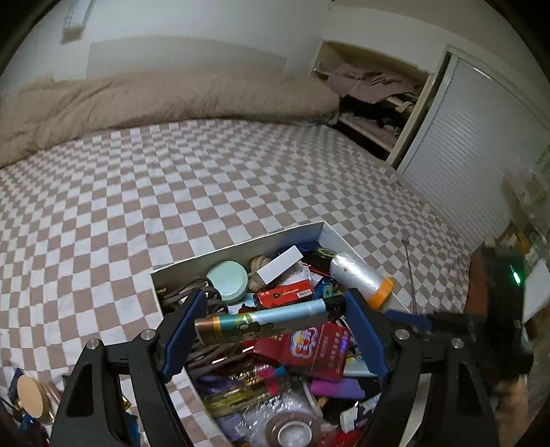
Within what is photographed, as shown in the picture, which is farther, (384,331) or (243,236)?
(243,236)

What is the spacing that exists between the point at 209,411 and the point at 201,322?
122mm

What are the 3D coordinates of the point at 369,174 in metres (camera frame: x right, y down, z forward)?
(0.416, -0.263, 0.814)

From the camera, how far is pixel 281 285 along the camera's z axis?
250 millimetres

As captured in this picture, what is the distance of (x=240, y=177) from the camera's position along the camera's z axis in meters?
0.55

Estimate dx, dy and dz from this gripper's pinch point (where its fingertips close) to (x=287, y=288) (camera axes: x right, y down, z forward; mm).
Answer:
(17, 25, 105)

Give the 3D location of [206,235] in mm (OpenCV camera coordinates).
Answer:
(-124, -1, 384)

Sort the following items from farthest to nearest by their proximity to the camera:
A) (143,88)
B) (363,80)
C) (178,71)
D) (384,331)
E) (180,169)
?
(363,80), (178,71), (143,88), (180,169), (384,331)

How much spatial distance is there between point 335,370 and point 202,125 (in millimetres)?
878

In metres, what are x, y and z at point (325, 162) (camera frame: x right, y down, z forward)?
(0.201, -0.286, 0.765)

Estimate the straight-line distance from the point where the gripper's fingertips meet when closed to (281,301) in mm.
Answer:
99

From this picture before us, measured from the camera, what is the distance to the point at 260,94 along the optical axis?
0.81 metres

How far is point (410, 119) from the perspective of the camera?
0.77 m

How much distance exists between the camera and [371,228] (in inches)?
21.59

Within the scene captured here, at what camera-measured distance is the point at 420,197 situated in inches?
31.98

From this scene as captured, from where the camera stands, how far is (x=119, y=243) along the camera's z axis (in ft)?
1.00

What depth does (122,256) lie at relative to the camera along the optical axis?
0.956ft

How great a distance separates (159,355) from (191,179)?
487mm

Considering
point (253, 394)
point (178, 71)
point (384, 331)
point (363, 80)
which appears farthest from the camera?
point (363, 80)

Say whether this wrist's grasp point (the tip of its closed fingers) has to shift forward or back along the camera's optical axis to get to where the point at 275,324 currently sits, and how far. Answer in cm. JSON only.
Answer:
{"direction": "back", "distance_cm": 3.4}

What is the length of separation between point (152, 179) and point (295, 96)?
83.9 centimetres

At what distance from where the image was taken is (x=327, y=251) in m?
0.31

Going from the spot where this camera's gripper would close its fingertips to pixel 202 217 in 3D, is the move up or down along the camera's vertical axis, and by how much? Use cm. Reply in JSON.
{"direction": "up", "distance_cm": 7.3}

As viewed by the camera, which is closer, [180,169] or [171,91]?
[180,169]

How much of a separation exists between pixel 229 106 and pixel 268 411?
95.6cm

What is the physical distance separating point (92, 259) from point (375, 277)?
443 millimetres

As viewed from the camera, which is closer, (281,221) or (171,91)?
(281,221)
